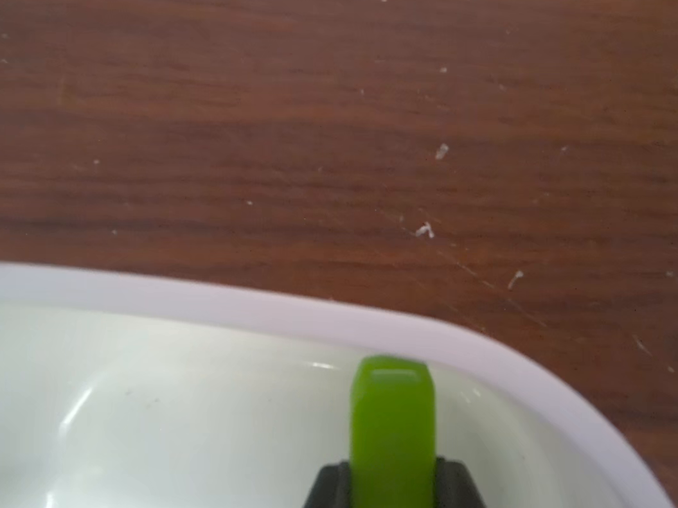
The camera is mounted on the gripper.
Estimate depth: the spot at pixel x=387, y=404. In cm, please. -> 8.9 cm
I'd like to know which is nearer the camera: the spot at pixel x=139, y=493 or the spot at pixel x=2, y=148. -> The spot at pixel x=139, y=493
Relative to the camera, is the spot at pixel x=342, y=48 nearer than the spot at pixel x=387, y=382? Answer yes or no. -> No
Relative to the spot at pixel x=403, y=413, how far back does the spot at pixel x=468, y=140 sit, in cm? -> 4.7 cm
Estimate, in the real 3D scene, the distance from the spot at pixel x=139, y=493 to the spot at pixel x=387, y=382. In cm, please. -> 8.9 cm
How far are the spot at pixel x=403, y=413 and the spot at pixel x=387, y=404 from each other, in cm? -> 0.4 cm
